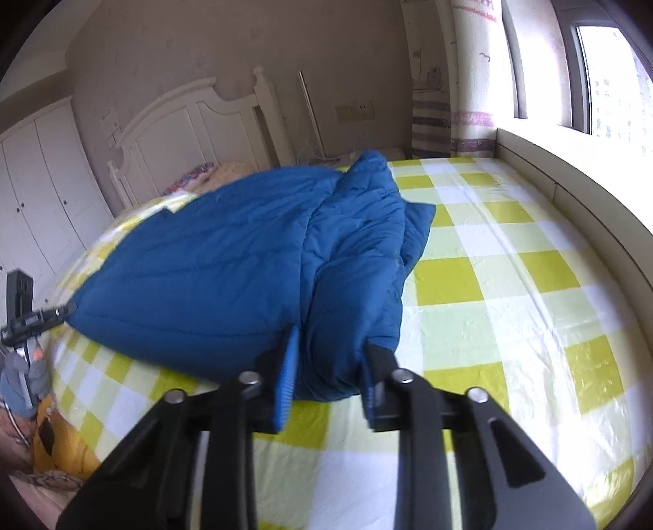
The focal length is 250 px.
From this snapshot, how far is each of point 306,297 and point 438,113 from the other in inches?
32.87

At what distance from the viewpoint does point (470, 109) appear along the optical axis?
1.133ft

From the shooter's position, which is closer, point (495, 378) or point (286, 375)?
point (286, 375)

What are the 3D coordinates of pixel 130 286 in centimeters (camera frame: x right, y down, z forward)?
(-17.5, 1.6, 17.8)

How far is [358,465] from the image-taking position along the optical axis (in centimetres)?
10.6

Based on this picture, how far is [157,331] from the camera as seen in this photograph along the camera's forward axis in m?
0.152

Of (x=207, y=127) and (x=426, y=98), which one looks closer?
(x=426, y=98)

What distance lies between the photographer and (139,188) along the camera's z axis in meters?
1.431

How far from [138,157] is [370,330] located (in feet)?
6.233

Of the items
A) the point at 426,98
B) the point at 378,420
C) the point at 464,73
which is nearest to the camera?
the point at 378,420

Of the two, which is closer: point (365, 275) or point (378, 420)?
point (378, 420)

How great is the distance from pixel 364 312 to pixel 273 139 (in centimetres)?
120.3

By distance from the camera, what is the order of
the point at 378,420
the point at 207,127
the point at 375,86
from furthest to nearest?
the point at 207,127, the point at 375,86, the point at 378,420

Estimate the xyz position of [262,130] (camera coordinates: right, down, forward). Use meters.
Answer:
(-0.309, -0.682, 1.086)

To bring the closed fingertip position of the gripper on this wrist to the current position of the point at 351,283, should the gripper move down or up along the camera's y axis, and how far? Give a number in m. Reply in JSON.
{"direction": "up", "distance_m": 0.029}

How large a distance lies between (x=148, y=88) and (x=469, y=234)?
1796 millimetres

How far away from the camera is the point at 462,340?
0.148 metres

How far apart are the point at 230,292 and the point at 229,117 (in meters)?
1.265

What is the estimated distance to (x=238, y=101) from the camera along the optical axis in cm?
98.8

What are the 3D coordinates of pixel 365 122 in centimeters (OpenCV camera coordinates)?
(18.4, -66.6, 100.0)

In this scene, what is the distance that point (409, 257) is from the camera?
193 mm

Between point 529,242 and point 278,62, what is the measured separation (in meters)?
1.219

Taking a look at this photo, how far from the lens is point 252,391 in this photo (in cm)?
7.3

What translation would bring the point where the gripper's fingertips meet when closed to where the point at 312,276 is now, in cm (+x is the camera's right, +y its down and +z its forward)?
(-0.8, -3.2, 0.8)

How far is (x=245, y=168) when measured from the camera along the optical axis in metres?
1.174

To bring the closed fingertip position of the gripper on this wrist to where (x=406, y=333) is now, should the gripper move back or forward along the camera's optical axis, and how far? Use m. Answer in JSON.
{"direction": "forward", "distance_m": 0.037}

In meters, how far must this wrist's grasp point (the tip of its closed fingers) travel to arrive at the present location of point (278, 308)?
0.030
